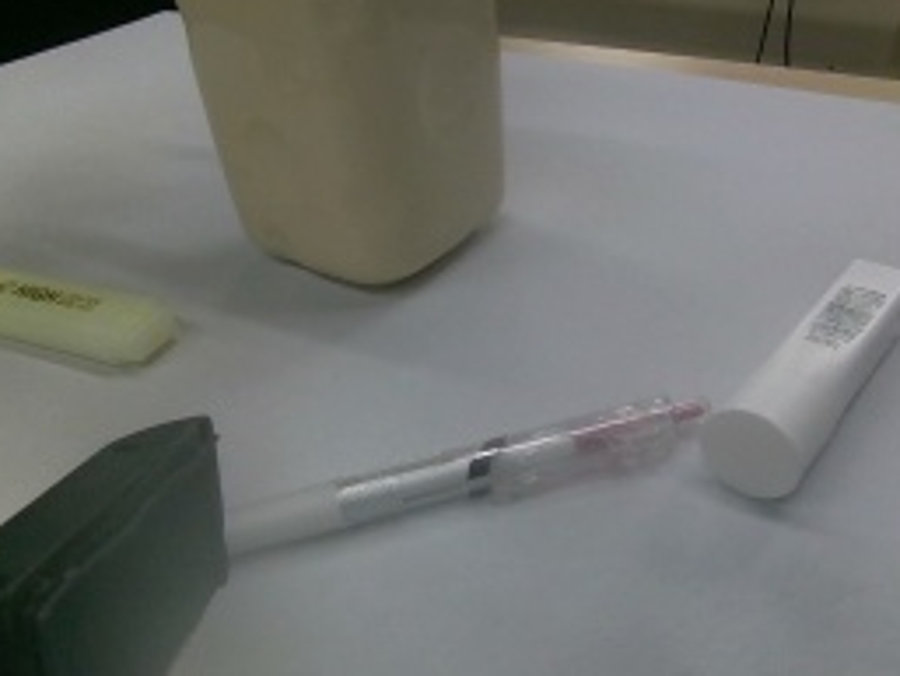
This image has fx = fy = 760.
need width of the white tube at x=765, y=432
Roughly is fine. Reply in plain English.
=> Width-wise, the white tube at x=765, y=432 comes in at 2 cm.
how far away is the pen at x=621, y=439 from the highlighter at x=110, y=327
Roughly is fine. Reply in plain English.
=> The pen at x=621, y=439 lies at a distance from the highlighter at x=110, y=327 of about 16 cm.
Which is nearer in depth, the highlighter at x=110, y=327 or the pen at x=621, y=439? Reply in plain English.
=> Between the highlighter at x=110, y=327 and the pen at x=621, y=439, the one that comes first in depth is the pen.
